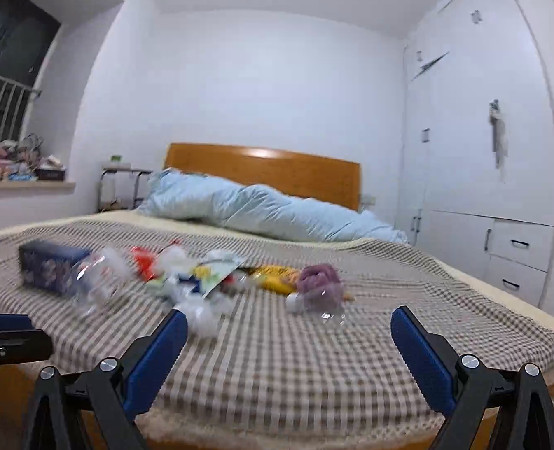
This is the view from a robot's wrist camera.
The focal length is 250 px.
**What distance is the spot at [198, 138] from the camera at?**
Approximately 218.1 cm

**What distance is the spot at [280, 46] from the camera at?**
Approximately 212.8 cm

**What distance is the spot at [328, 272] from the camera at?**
Approximately 41.9 cm

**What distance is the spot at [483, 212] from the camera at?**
Approximately 108.1 cm

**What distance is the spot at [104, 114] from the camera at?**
Approximately 168.4 cm

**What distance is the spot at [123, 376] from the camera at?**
Approximately 6.2 cm

